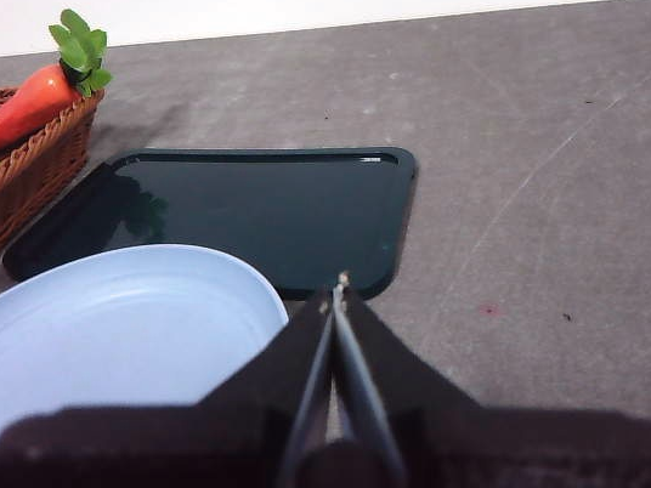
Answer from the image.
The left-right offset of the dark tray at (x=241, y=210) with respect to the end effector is 6.6 cm to the left.
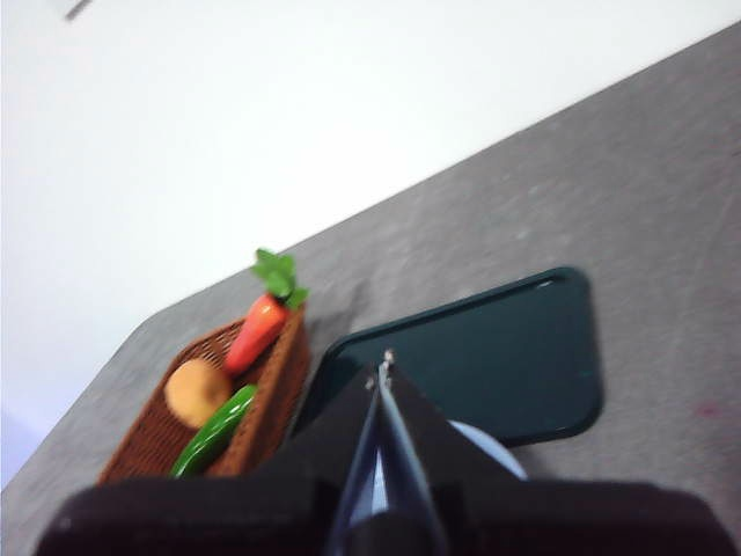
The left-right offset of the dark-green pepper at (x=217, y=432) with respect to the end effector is 15.1 cm to the left.
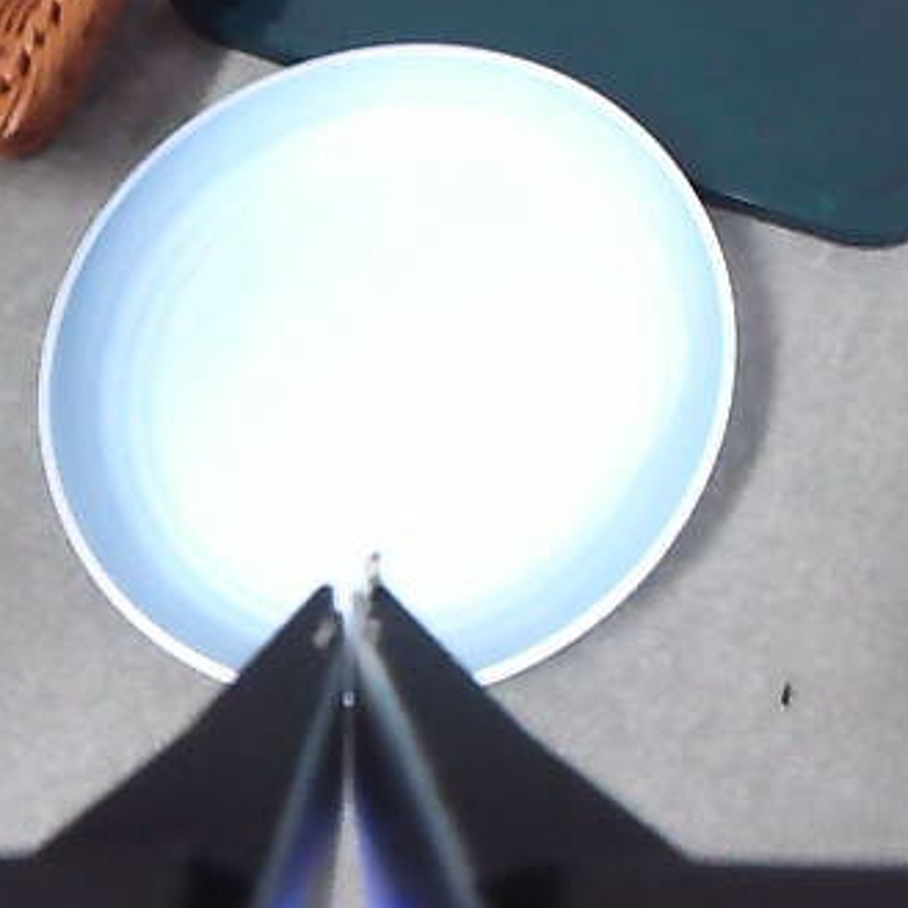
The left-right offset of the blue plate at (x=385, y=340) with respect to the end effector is 1.0 cm to the right.
